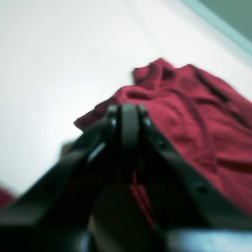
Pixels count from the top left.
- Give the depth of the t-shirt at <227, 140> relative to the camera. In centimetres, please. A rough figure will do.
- 29 cm
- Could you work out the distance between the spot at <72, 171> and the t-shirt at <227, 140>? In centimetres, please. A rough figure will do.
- 29 cm
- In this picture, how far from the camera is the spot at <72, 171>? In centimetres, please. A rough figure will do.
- 7 cm
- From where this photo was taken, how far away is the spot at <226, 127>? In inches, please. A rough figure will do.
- 12 in
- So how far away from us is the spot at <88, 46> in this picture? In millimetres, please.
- 264 mm
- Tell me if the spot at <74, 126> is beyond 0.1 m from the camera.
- yes
